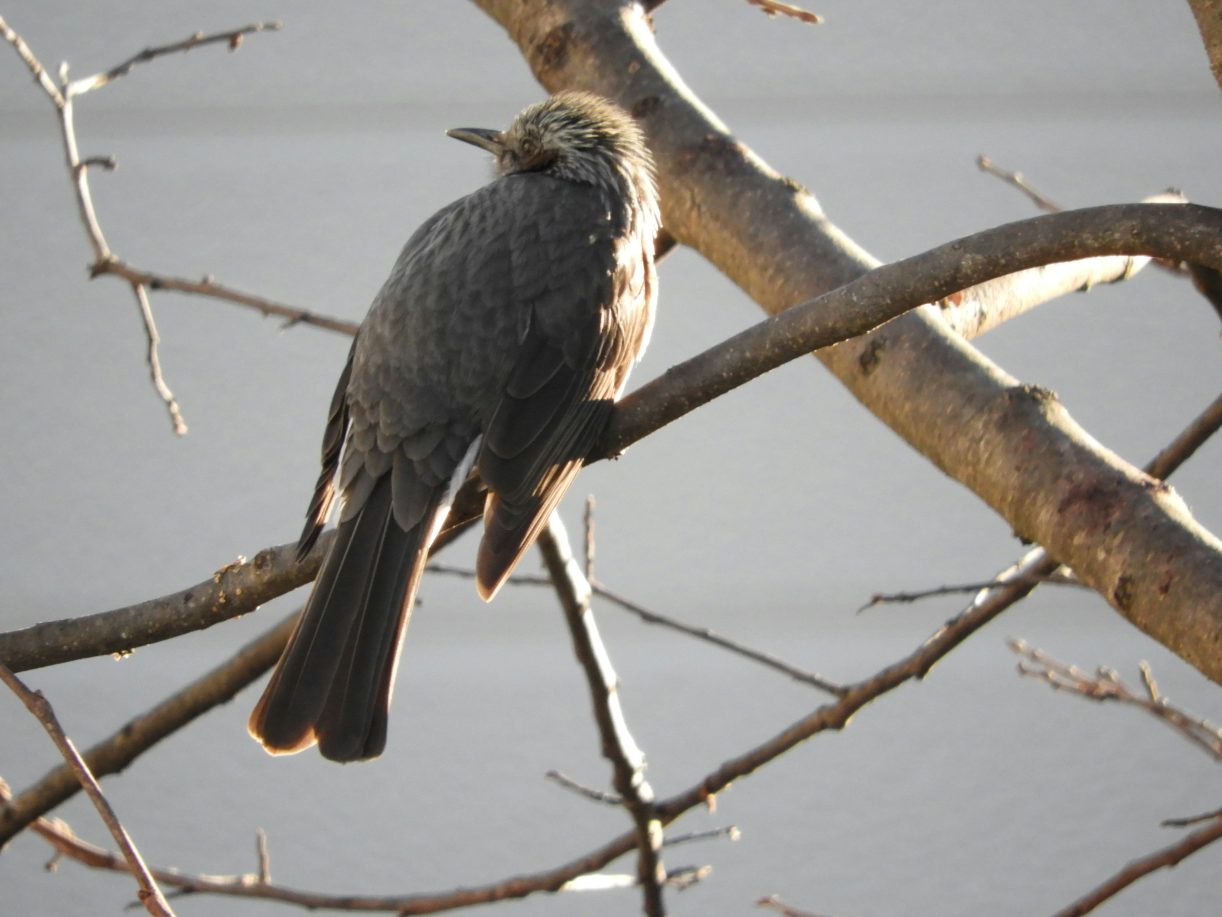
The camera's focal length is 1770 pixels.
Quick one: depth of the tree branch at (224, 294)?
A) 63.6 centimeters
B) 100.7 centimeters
A
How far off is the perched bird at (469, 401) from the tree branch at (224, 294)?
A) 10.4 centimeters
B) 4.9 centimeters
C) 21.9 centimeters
A
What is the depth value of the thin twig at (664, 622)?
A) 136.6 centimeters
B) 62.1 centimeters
B
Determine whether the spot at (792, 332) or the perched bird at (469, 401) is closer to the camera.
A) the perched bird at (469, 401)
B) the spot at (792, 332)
B
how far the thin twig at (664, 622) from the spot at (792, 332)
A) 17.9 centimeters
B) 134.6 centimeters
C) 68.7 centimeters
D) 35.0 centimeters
A
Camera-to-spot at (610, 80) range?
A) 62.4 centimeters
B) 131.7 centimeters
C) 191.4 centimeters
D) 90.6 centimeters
A
